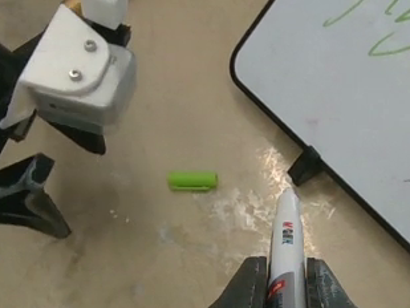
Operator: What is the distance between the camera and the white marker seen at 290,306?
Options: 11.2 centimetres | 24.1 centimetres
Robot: 11.2 centimetres
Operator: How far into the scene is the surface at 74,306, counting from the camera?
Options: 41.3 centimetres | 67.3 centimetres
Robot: 41.3 centimetres
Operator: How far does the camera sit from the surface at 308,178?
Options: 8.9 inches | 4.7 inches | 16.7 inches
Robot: 16.7 inches
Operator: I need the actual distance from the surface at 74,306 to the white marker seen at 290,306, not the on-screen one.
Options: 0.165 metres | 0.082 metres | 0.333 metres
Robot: 0.333 metres
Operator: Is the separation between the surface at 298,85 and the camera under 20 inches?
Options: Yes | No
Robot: Yes
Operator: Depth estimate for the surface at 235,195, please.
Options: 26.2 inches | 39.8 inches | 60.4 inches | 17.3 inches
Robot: 17.3 inches
